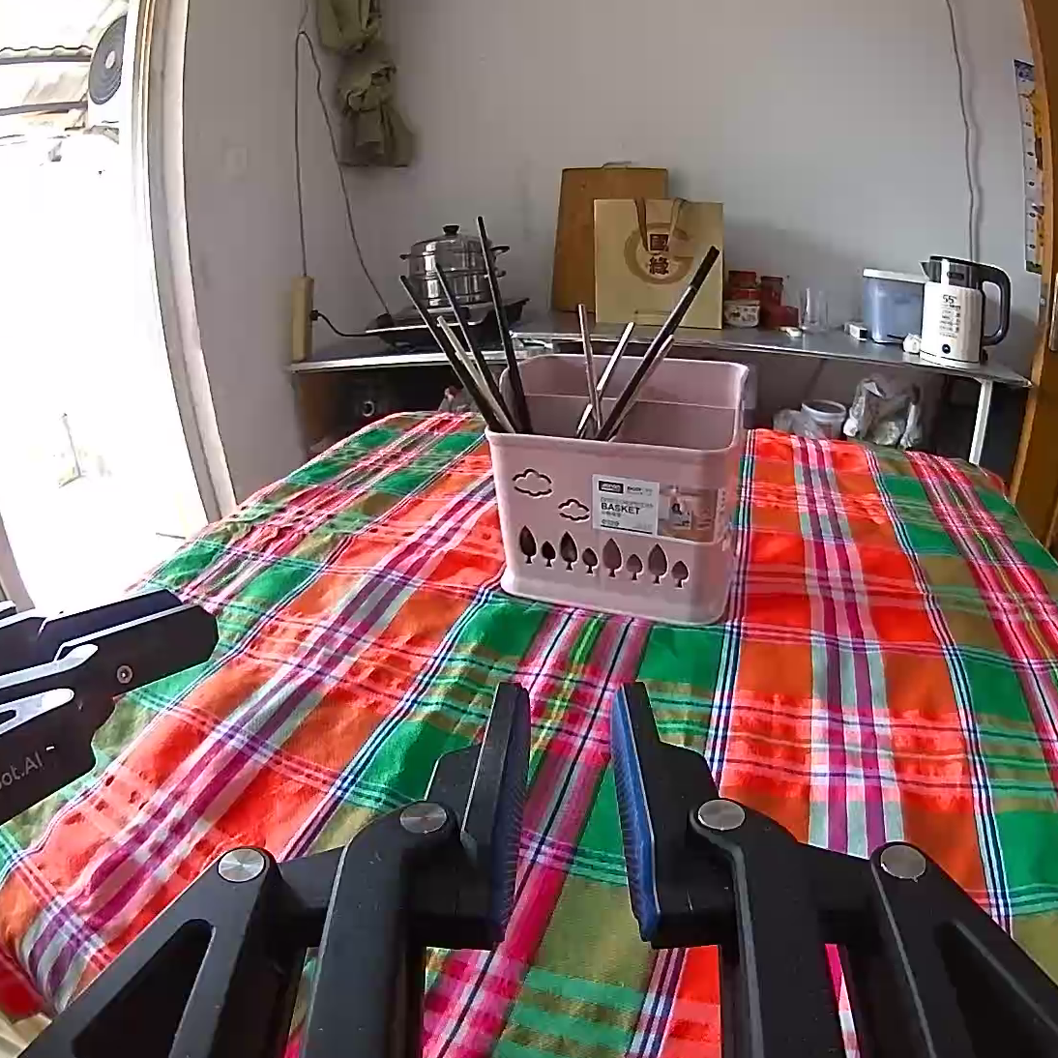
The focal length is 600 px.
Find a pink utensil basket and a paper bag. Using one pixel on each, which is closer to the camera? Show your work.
Pink utensil basket: at (626, 526), depth ≈ 34.4 cm
Paper bag: at (653, 247), depth ≈ 128.1 cm
Compare the depths: 34.4 < 128.1
Closer to the camera: pink utensil basket
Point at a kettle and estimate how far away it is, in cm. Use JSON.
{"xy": [954, 338], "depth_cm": 100.8}
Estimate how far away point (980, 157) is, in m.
1.081
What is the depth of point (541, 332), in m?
1.289
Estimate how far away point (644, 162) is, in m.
1.414
